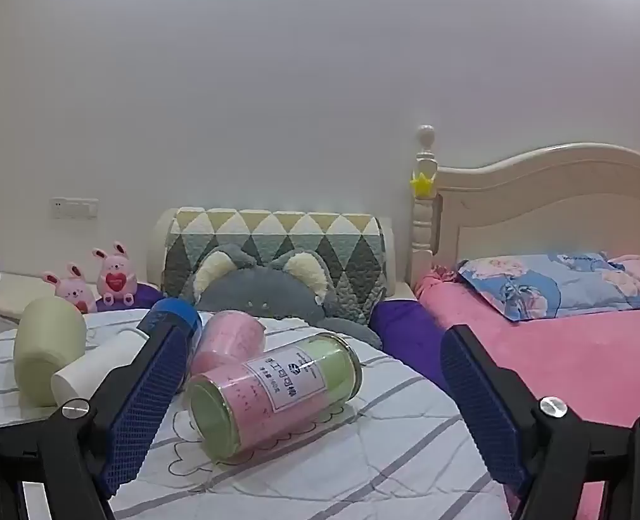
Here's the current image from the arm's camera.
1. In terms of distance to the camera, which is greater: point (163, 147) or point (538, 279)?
point (163, 147)
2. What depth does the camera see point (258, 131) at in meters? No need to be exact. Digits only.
1.2
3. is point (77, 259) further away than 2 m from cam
Nope.
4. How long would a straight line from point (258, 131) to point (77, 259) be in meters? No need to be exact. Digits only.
0.9
